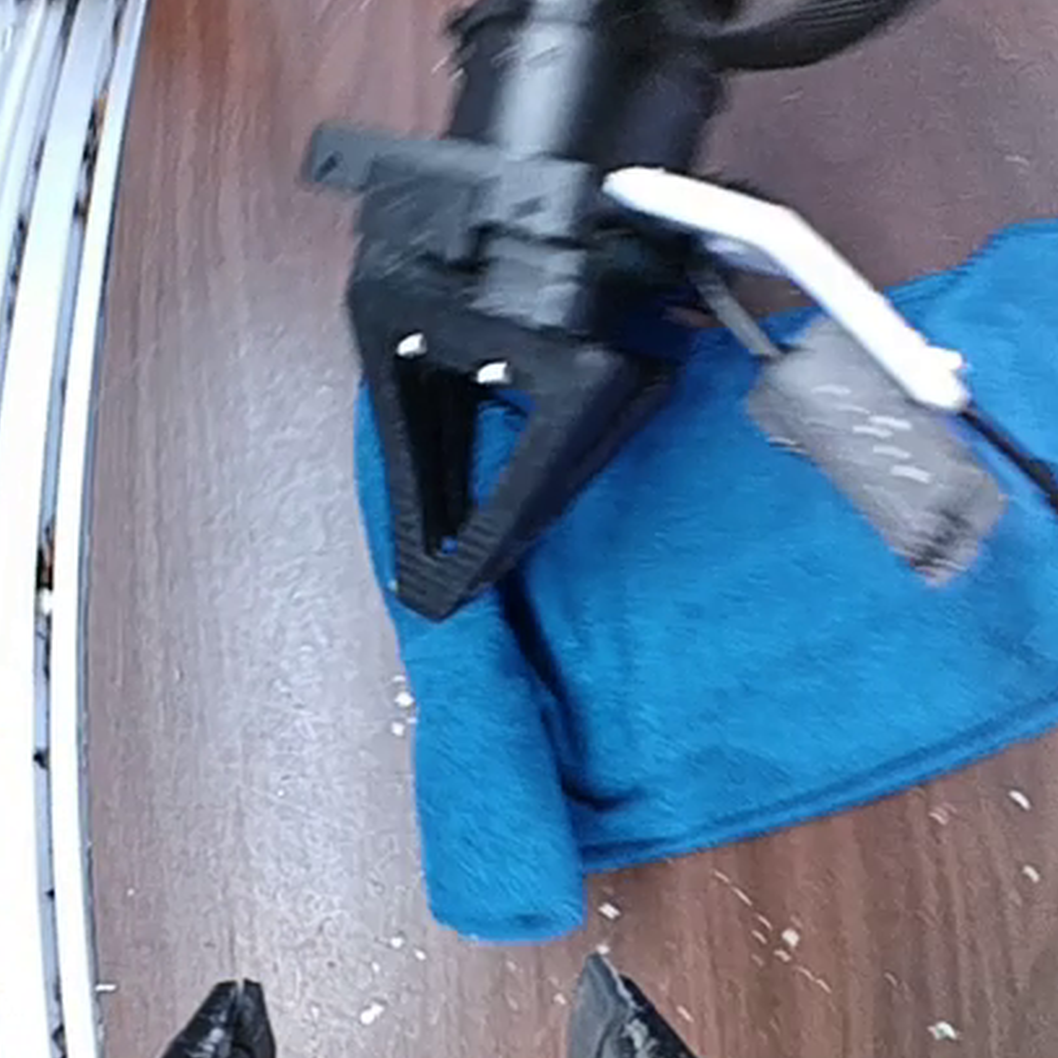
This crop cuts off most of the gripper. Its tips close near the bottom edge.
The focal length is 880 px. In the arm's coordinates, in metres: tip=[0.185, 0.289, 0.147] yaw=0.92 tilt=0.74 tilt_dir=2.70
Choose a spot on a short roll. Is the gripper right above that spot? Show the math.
Short roll: at (495, 804)
Where the gripper would land: (503, 925)
Offset right in the image: about -0.001 m
Offset up in the image: about 0.028 m
Image right, in the arm's axes = (cos(yaw), sin(yaw)) = (cos(0.92), sin(0.92)) = (0.606, 0.796)
Image up, in the arm's axes = (-sin(yaw), cos(yaw)) = (-0.796, 0.606)
Move = offset right * image right + offset up * image up = -0.001 * (0.606, 0.796) + 0.028 * (-0.796, 0.606) = (-0.023, 0.016) m
New position = tip + move = (0.185, 0.289) + (-0.023, 0.016) = (0.162, 0.305) m
Length of the move = sqrt((-0.023)^2 + 0.016^2) = 0.028 m
Lined up (within 0.02 m)? 0.028 >= 0.02, so no
